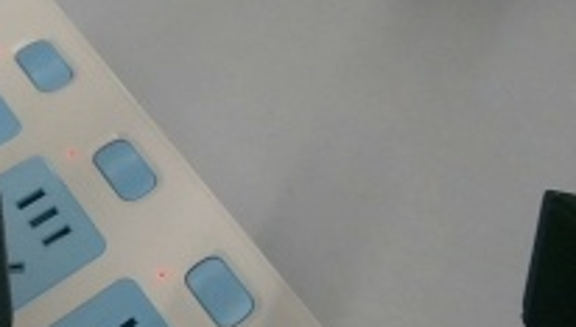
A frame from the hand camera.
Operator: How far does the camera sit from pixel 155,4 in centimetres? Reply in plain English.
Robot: Looks like 22.9 cm.
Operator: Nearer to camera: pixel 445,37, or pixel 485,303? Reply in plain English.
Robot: Pixel 485,303 is in front.
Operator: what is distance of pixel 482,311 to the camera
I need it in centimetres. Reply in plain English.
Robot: Estimated at 19.7 cm.
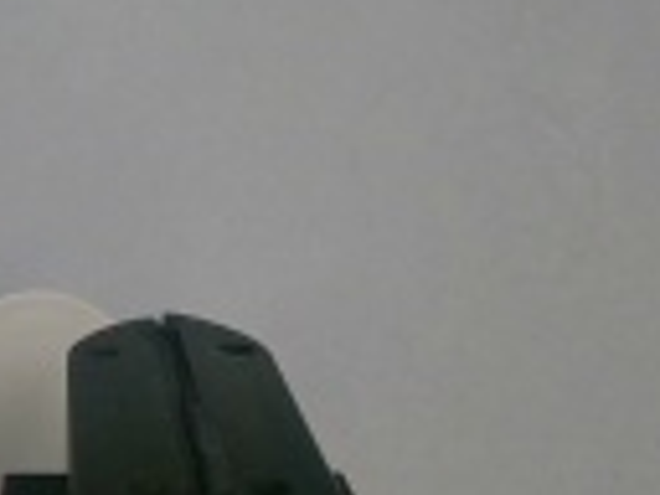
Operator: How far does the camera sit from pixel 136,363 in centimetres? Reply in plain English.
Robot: Looks like 9.3 cm.
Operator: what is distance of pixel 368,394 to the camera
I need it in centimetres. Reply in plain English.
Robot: Estimated at 16.3 cm.
